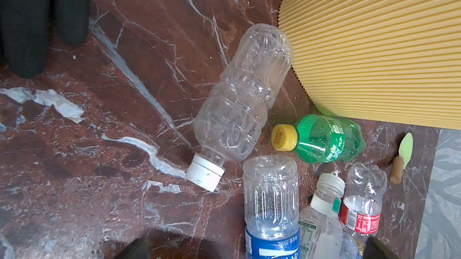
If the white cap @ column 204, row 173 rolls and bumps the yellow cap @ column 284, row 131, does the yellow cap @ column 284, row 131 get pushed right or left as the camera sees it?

Right

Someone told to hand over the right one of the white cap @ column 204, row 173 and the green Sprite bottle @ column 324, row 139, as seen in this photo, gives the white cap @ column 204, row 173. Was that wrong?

Yes

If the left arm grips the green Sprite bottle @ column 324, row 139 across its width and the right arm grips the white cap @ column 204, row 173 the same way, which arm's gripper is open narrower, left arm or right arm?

Right arm

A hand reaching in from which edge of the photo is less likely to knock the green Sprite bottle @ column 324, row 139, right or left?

Left

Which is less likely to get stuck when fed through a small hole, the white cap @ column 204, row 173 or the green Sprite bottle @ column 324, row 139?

The white cap

